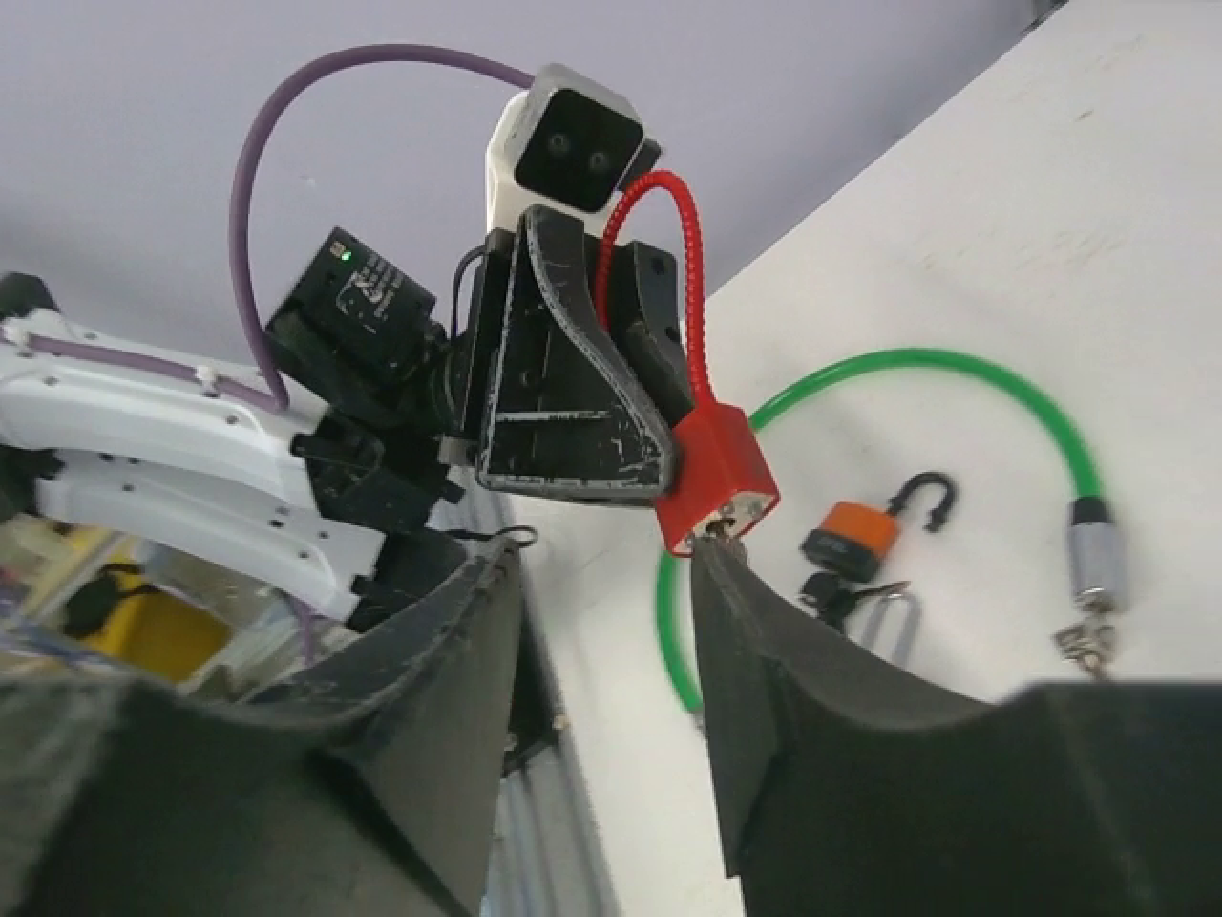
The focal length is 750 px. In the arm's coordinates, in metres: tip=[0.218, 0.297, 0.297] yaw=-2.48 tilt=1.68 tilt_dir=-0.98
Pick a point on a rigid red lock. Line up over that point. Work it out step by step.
Rigid red lock: at (722, 491)
Where the gripper would land: (999, 908)
Error right in the picture ≈ 0.013 m, ignoring height (the point only appears left of the landing spot because of the viewpoint)
Error up in the picture ≈ 0.034 m
Picture right, in the arm's axes = (cos(yaw), sin(yaw)) = (cos(-2.48), sin(-2.48)) = (-0.789, -0.614)
Picture up, in the arm's axes = (-sin(yaw), cos(yaw)) = (0.614, -0.789)
Move = error right × picture right + error up × picture up = 0.013 × (-0.789, -0.614) + 0.034 × (0.614, -0.789) = (0.011, -0.035) m
Goal = tip + move = (0.218, 0.297) + (0.011, -0.035) = (0.229, 0.262) m
Length of the move = √(0.011² + (-0.035)²) = 0.037 m
Lined up before moving (within 0.02 m)? 0.037 ≥ 0.02, so no
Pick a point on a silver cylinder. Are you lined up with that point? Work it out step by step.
Silver cylinder: at (1096, 553)
Where the gripper would land: (999, 908)
Error right in the picture ≈ 0.099 m
Error up in the picture ≈ 0.128 m
Picture right, in the arm's axes = (cos(yaw), sin(yaw)) = (cos(-2.48), sin(-2.48)) = (-0.789, -0.614)
Picture up, in the arm's axes = (-sin(yaw), cos(yaw)) = (0.614, -0.789)
Move = error right × picture right + error up × picture up = 0.099 × (-0.789, -0.614) + 0.128 × (0.614, -0.789) = (0.000, -0.162) m
Goal = tip + move = (0.218, 0.297) + (0.000, -0.162) = (0.218, 0.135) m
Length of the move = √(0.000² + (-0.162)²) = 0.162 m
Lined up (within 0.02 m)? 0.162 ≥ 0.02, so no
